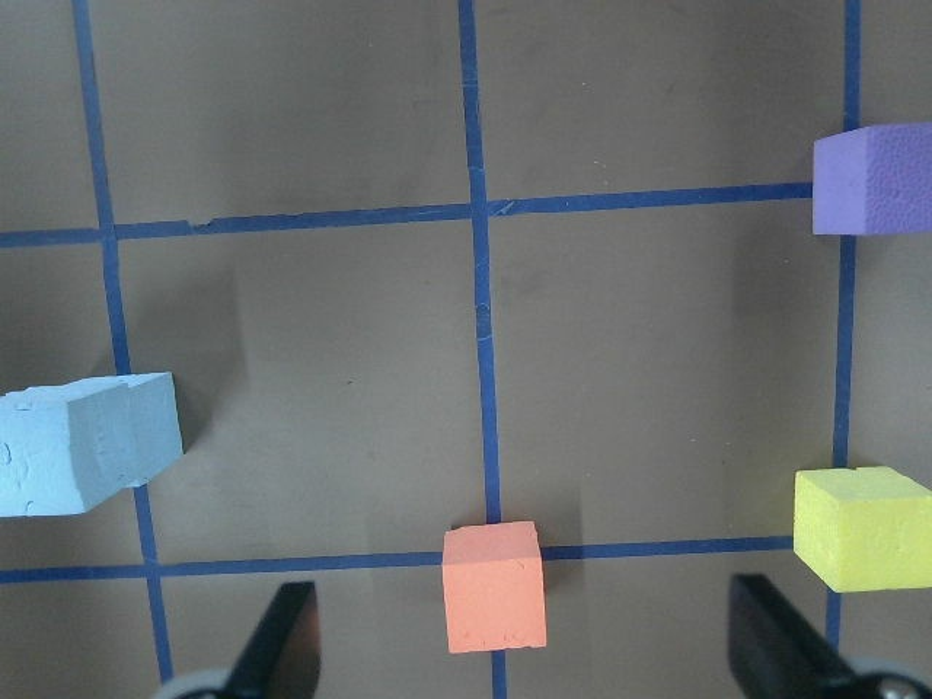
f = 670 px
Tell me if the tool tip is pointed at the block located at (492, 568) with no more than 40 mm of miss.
Nope.
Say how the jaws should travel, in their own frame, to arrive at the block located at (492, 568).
Right by 1 mm / down by 97 mm / forward by 241 mm.
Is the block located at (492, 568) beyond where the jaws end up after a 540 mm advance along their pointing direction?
Nope.
